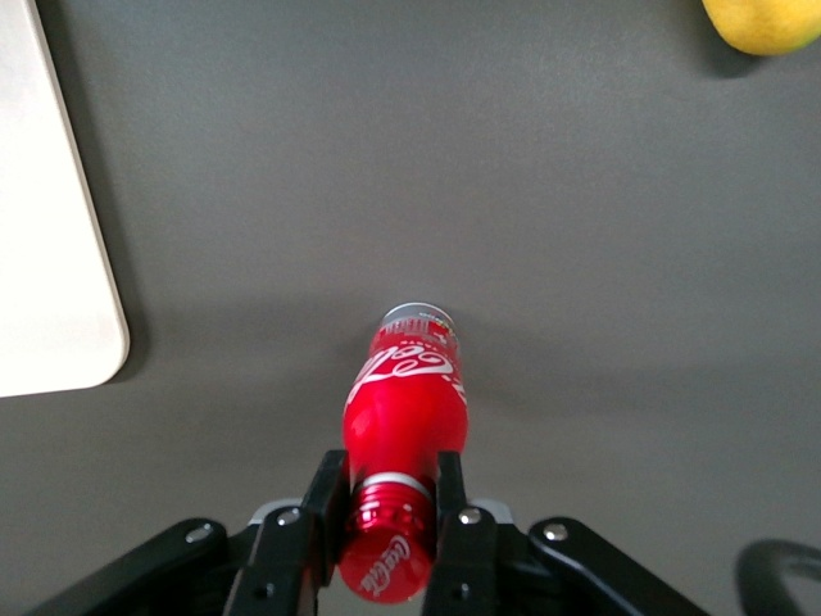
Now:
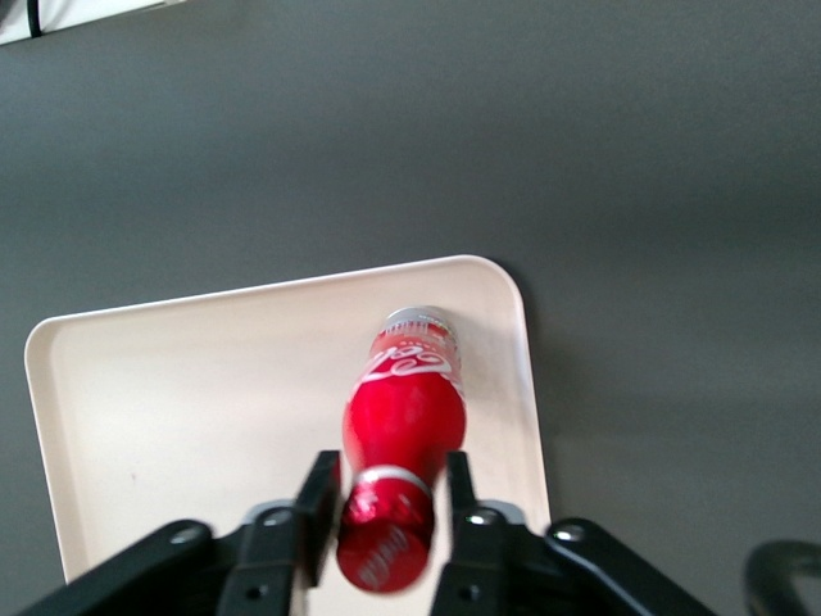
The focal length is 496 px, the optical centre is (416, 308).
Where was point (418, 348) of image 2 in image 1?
moved
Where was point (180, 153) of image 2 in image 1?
out of view
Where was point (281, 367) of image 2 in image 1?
out of view
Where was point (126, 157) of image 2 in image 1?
out of view
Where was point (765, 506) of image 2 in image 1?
[294, 198]
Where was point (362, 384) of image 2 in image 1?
moved
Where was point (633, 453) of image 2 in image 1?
[167, 150]
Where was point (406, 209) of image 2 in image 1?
out of view
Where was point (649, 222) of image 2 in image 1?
out of view
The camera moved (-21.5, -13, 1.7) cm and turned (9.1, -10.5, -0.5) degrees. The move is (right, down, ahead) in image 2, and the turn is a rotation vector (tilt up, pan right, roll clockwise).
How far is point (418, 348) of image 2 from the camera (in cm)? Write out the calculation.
Match in image 1: it moved, so can't triangulate
Depth ≈ 20.4 cm
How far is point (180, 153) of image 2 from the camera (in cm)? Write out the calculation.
Match in image 1: out of view, so can't triangulate
Depth ≈ 33.8 cm
